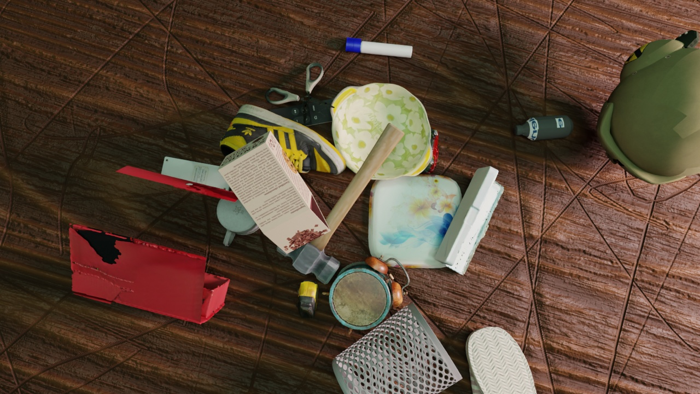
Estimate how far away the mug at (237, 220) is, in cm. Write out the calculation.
Edge pixels: (222, 199), (240, 235)
True size across the line of sight ≈ 7.7 cm
Size in the image = √((240 - 222)² + (235 - 199)²) = 40 px
Focal length ≈ 500 px
Depth = focal length × true size / size in the image = 500 × 7.7 / 40 = 96.2 cm
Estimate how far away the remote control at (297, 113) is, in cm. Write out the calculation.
Edge pixels: (270, 110), (330, 110)
True size across the line of sight ≈ 12.1 cm
Size in the image = 330 - 270 = 60 px
Depth = focal length × true size / size in the image = 500 × 12.1 / 60 = 100.8 cm
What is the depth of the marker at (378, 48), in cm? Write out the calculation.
Edge pixels: (345, 44), (412, 51)
True size across the line of sight ≈ 13.7 cm
Size in the image = √((412 - 345)² + (51 - 44)²) = 67 px
Depth = focal length × true size / size in the image = 500 × 13.7 / 67 = 102.2 cm
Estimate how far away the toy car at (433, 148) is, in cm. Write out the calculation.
Edge pixels: (437, 130), (426, 173)
True size across the line of sight ≈ 8.8 cm
Size in the image = √((437 - 426)² + (173 - 130)²) = 44 px
Depth = focal length × true size / size in the image = 500 × 8.8 / 44 = 100.0 cm
